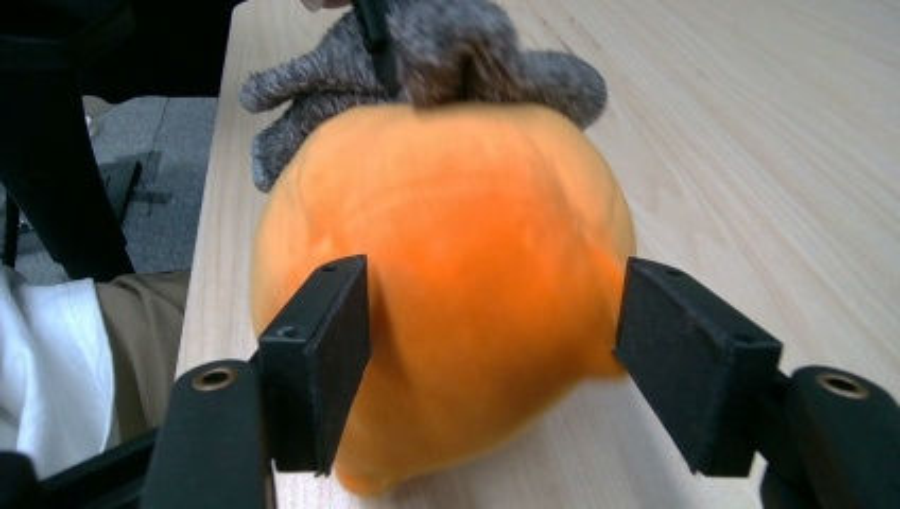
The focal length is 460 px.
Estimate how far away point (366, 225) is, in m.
0.100
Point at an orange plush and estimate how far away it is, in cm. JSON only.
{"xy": [468, 191], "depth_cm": 11.9}
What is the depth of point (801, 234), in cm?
23.4
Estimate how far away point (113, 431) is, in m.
0.247
